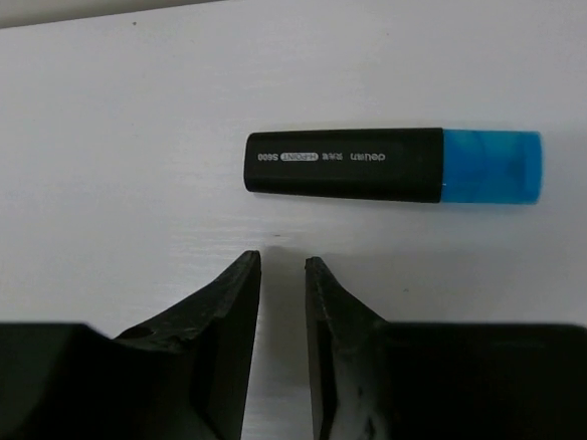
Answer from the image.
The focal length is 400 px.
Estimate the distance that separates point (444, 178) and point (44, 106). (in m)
approx 0.180 metres
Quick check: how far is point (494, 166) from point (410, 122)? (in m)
Around 0.037 metres.
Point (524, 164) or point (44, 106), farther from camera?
Point (44, 106).
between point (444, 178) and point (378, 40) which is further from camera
Point (378, 40) is deeper.
